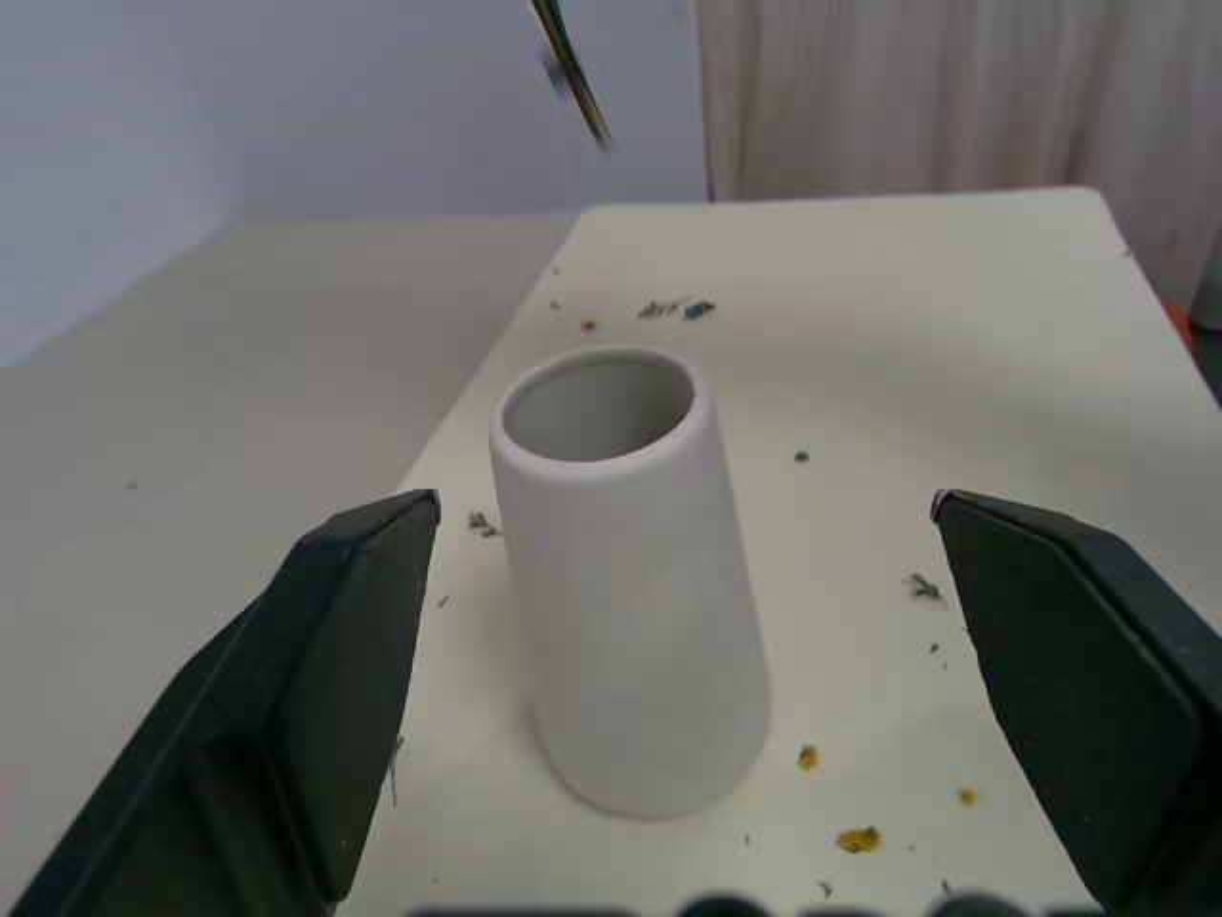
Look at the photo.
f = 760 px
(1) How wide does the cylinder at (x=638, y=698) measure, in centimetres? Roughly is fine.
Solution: Probably around 6 centimetres.
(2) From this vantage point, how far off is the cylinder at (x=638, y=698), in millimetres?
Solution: 200 millimetres, roughly.
